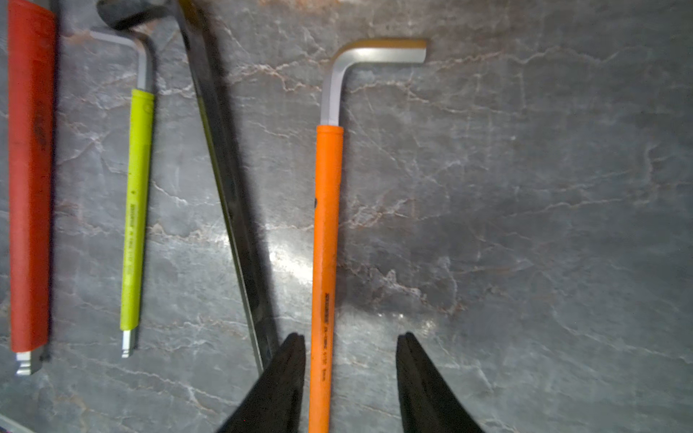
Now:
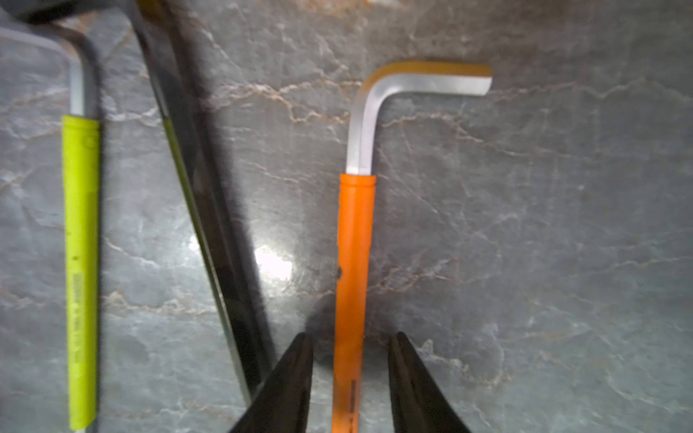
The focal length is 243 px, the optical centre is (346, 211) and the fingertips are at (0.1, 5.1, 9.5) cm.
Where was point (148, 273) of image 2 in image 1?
[181, 209]
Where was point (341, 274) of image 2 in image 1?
[317, 204]
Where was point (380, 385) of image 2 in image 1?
[353, 309]
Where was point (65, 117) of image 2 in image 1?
[133, 90]
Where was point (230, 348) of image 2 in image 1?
[237, 273]
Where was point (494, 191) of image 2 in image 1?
[440, 142]
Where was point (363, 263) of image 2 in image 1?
[334, 195]
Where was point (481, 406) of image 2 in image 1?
[440, 334]
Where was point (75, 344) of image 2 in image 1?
[128, 260]
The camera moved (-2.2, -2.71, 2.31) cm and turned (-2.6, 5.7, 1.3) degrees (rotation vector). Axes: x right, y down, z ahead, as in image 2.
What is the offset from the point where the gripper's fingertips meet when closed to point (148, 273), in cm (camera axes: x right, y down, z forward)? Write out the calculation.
Same point in image 1: (181, 209)
Lens distortion: small
With the camera's turn undone = (181, 209) rotated by (2.6, -5.7, -1.3) degrees = (143, 202)
Parallax in y = 202 - 273 = -71 px
Pixels from centre = 202 - 211 = -9 px
Depth = (focal length · move down - pixels from centre · move ahead) / parallax = (243 · (-2.71) - (-9) · 2.31) / (-71) = (-658.53 - (-20.79)) / (-71) = -637.74 / (-71) = 9.0 cm
Right of the camera ≈ -7.4 cm
Down from the camera ≈ 2.1 cm
Offset = (right, down, depth) - fingertips = (-7.4, 2.1, 9.0) - (0.1, 5.1, 9.5) = (-7.5, -3.0, -0.5) cm
Between the fingers? no
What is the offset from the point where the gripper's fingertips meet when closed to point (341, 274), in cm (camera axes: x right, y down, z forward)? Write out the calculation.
Same point in image 1: (317, 204)
Lens distortion: small
With the camera's turn undone = (317, 204) rotated by (2.6, -5.7, -1.3) degrees = (292, 194)
Parallax in y = 194 - 274 = -80 px
Pixels from centre = 194 - 211 = -17 px
Depth = (focal length · move down - pixels from centre · move ahead) / parallax = (243 · (-2.71) - (-17) · 2.31) / (-80) = (-658.53 - (-39.27)) / (-80) = -619.26 / (-80) = 7.7 cm
Right of the camera = (x - centre x) · depth / focal length = (341 - 346) · 7.7 / 243 = -0.2 cm
Down from the camera = (y - centre y) · depth / focal length = (274 - 211) · 7.7 / 243 = 2.0 cm
Offset = (right, down, depth) - fingertips = (-0.2, 2.0, 7.7) - (0.1, 5.1, 9.5) = (-0.3, -3.1, -1.8) cm
Between the fingers? no
